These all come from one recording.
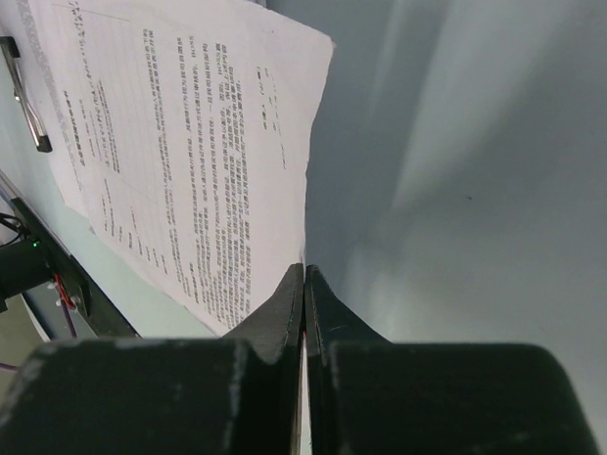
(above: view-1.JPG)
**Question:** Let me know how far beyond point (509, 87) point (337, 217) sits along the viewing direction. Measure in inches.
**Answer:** 2.3 in

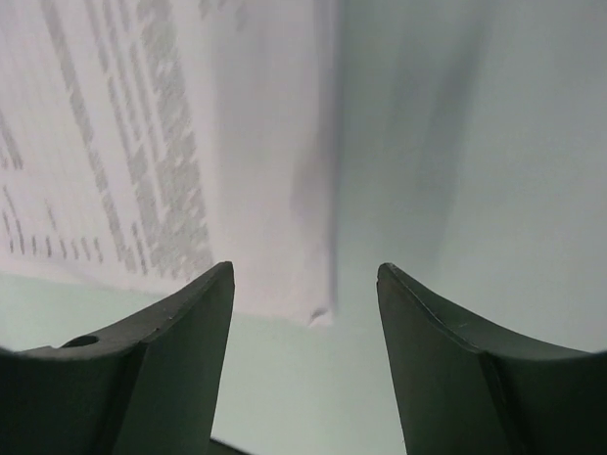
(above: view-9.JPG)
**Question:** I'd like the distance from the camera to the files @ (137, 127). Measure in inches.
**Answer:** 8.7 in

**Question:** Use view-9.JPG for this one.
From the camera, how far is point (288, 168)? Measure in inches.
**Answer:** 7.7 in

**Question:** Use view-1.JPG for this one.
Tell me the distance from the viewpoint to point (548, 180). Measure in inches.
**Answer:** 4.1 in

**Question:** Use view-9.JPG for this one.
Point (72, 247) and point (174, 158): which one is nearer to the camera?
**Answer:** point (174, 158)

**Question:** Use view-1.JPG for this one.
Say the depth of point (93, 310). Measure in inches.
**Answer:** 19.9 in

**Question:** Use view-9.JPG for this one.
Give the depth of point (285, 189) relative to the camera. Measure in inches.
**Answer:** 7.9 in

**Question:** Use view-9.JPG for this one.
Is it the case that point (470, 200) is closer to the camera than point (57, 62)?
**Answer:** yes

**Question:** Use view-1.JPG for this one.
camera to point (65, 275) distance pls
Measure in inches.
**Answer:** 20.2 in

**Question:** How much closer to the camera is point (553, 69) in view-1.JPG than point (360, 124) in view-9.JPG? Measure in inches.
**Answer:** 3.2 in

